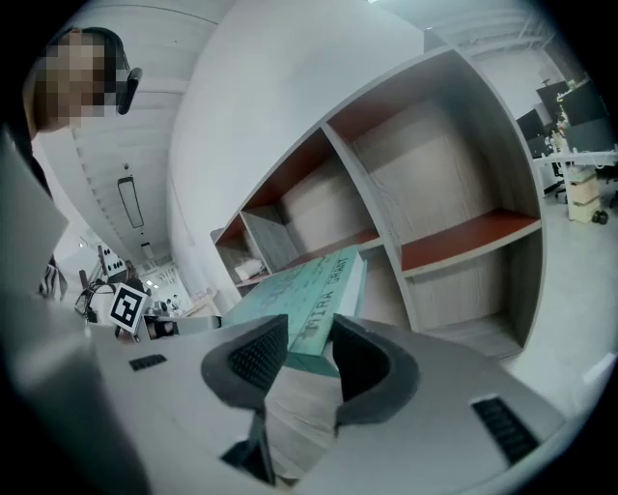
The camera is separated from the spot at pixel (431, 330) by 30.9 centimeters.
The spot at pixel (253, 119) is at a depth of 40.8 centimeters.
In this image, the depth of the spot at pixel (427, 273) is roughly 28.9 centimeters.
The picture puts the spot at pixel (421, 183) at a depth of 24.4 centimeters.
